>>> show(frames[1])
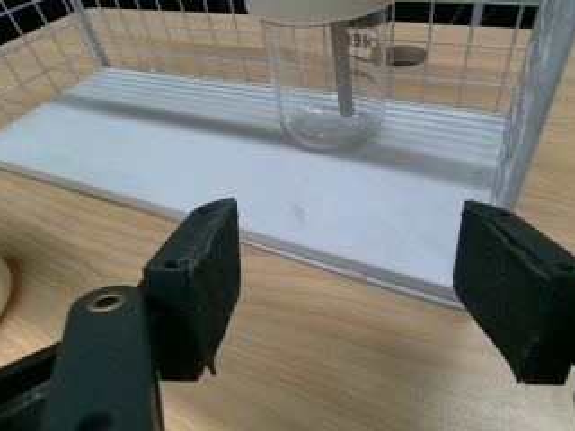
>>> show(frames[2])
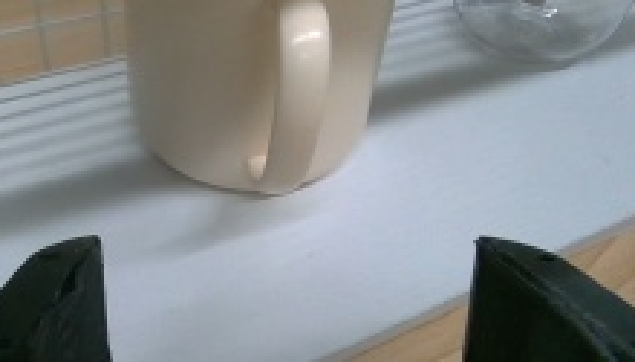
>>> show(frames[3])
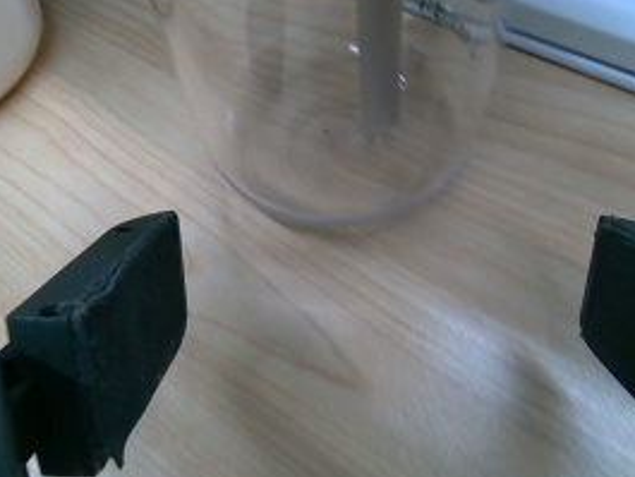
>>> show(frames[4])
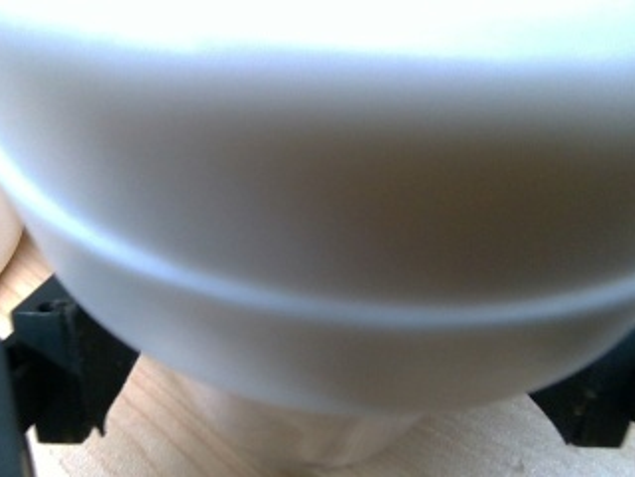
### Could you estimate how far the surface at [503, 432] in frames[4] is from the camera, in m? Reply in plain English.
The distance from the camera to the surface at [503, 432] in frames[4] is 0.124 meters.

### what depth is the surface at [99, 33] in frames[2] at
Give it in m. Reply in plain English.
The surface at [99, 33] in frames[2] is at a depth of 0.285 meters.

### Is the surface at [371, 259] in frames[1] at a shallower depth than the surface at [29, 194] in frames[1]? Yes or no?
Yes.

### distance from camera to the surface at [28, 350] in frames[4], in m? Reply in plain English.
By my estimate, the surface at [28, 350] in frames[4] is 0.066 meters from the camera.

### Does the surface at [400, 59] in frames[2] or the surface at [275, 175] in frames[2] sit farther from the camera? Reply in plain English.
Given the surface at [400, 59] in frames[2] and the surface at [275, 175] in frames[2], the farther one from the lens is the surface at [400, 59] in frames[2].

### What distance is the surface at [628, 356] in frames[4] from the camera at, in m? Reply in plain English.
The range from the camera to the surface at [628, 356] in frames[4] is 0.073 meters.

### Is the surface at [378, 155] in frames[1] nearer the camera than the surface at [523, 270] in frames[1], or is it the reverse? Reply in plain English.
Comparing how far the surface at [378, 155] in frames[1] and the surface at [523, 270] in frames[1] are from the camera, the nearer is the surface at [523, 270] in frames[1].

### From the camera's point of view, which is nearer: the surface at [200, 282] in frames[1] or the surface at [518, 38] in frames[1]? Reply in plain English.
The surface at [200, 282] in frames[1] and the surface at [518, 38] in frames[1] differ in depth, and the closer of them is the surface at [200, 282] in frames[1].

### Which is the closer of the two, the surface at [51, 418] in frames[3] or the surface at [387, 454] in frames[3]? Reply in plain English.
Out of the surface at [51, 418] in frames[3] and the surface at [387, 454] in frames[3], closest to the camera is the surface at [51, 418] in frames[3].

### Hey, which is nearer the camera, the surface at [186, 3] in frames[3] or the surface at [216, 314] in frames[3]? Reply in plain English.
Looking at the surface at [186, 3] in frames[3] and the surface at [216, 314] in frames[3], the camera sits closer to the surface at [216, 314] in frames[3].

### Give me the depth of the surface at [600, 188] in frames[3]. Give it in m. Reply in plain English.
The range from the camera to the surface at [600, 188] in frames[3] is 0.134 meters.

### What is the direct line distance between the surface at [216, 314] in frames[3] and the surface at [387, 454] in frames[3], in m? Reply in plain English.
Straight-line distance, the surface at [216, 314] in frames[3] to the surface at [387, 454] in frames[3]: 0.049 meters.

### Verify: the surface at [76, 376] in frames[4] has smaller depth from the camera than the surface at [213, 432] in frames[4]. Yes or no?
Yes.

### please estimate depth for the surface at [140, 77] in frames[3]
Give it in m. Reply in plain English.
The picture puts the surface at [140, 77] in frames[3] at a depth of 0.168 meters.

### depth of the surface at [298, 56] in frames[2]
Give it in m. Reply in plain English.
The distance from the camera to the surface at [298, 56] in frames[2] is 0.141 meters.

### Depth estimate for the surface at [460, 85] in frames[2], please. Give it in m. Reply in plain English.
The camera is separated from the surface at [460, 85] in frames[2] by 0.273 meters.

